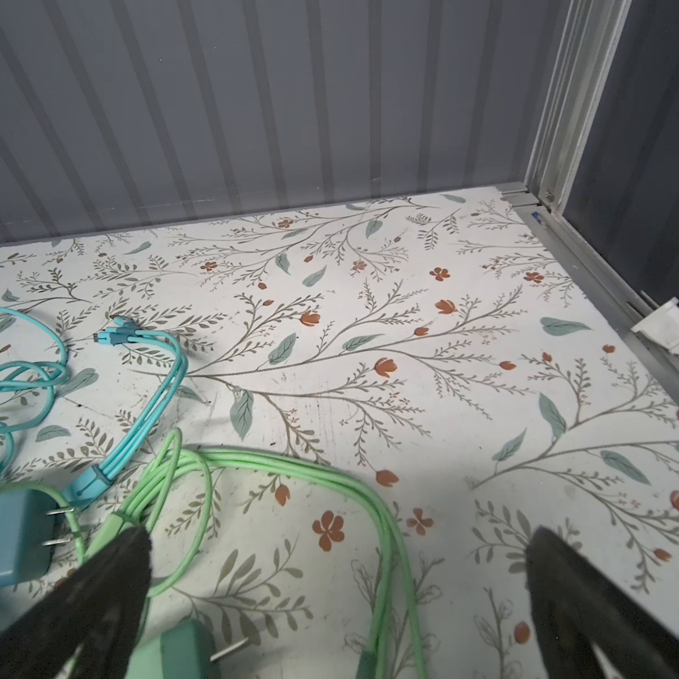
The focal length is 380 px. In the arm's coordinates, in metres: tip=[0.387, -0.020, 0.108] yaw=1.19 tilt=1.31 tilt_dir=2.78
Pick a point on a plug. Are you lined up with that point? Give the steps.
Plug: at (1, 550)
Spot straight below the gripper: (349, 646)
Error right in the picture ~ -0.157 m
Error up in the picture ~ 0.031 m
Picture right, in the arm's axes = (cos(yaw), sin(yaw)) = (cos(1.19), sin(1.19)) = (0.372, 0.928)
Picture up, in the arm's axes = (-sin(yaw), cos(yaw)) = (-0.928, 0.372)
Move = error right * picture right + error up * picture up = -0.157 * (0.372, 0.928) + 0.031 * (-0.928, 0.372) = (-0.087, -0.134) m
Goal = tip + move = (0.387, -0.020) + (-0.087, -0.134) = (0.300, -0.154) m
Length of the move = sqrt((-0.087)**2 + (-0.134)**2) = 0.160 m
Lined up (within 0.02 m)? 0.160 >= 0.02, so no
